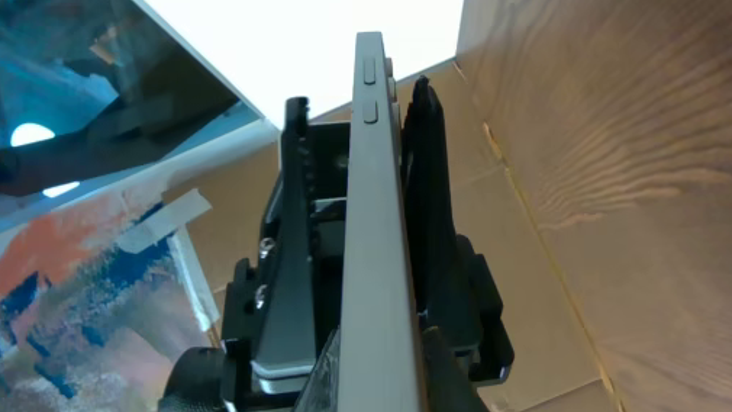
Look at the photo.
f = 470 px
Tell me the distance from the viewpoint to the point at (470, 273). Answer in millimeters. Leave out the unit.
188

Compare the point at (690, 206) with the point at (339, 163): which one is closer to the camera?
point at (339, 163)

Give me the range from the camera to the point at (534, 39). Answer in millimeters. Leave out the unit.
492

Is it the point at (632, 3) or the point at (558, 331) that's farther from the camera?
point at (558, 331)

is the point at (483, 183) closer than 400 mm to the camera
No.

